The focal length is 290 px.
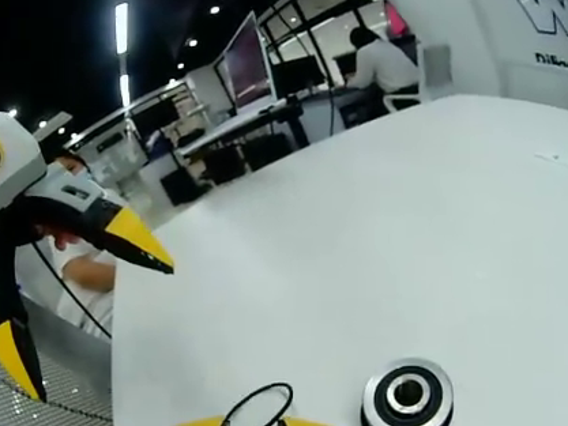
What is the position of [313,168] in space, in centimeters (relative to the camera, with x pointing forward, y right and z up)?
(48.5, 5.1, 7.7)

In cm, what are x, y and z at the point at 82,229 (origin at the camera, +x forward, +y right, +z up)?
(14.1, -11.8, -0.4)

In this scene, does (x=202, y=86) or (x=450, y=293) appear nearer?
(x=450, y=293)

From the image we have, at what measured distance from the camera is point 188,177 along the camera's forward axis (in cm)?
325.9

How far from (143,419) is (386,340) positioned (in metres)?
0.166

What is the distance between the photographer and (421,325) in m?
0.147

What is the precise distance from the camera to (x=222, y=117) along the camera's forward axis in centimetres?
410.4

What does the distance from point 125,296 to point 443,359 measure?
34.3cm

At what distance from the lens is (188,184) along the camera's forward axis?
3.258 meters

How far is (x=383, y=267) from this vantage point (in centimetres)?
20.5

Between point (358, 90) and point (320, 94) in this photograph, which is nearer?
point (358, 90)

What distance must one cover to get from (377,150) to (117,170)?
12.986ft

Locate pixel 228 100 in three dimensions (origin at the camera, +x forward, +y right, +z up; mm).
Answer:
(4150, -797, 1777)

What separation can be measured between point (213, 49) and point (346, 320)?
475.0 centimetres

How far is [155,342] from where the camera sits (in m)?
0.209

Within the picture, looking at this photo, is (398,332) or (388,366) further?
(398,332)

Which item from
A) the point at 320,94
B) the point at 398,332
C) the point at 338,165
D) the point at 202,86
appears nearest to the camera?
the point at 398,332

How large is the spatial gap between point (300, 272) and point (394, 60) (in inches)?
76.55

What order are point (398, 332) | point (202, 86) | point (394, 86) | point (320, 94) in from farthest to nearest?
point (202, 86) > point (320, 94) > point (394, 86) > point (398, 332)

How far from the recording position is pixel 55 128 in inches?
107.87

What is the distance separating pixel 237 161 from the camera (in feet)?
9.766

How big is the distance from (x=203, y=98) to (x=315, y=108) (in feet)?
8.778

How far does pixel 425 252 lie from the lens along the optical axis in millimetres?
204
